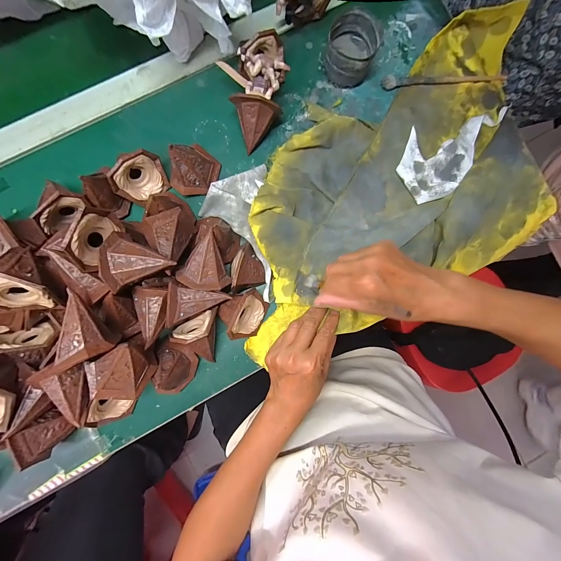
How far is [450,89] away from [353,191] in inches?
8.49

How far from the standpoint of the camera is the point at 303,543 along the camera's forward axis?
218mm

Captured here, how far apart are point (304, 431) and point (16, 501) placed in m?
0.372

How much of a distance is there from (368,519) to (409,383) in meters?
0.245

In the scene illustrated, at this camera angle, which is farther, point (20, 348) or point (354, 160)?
point (354, 160)

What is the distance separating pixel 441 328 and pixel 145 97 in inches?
27.44

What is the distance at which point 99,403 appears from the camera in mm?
312

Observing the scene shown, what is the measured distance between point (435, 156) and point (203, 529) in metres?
0.558

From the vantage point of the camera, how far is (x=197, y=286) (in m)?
0.299

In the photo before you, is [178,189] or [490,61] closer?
[178,189]

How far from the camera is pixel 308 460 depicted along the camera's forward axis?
0.322m

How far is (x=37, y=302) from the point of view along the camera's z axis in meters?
0.277

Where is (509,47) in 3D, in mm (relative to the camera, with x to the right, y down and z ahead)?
(431, -438, 492)

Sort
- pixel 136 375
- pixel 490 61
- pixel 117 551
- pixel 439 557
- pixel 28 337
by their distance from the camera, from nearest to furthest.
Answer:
pixel 439 557, pixel 136 375, pixel 28 337, pixel 490 61, pixel 117 551

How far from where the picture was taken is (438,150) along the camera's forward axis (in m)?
0.371

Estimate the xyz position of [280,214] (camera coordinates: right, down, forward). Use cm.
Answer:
(0.0, -8.8, 34.7)

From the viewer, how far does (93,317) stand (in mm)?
263

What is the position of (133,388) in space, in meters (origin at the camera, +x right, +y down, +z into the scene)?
(-0.158, 0.115, 0.280)

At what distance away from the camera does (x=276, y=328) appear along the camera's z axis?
35.3cm

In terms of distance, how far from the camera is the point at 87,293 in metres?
0.270

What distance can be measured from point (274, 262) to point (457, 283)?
207mm

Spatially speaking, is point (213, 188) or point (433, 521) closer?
point (433, 521)

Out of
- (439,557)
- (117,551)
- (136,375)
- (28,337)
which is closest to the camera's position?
(439,557)
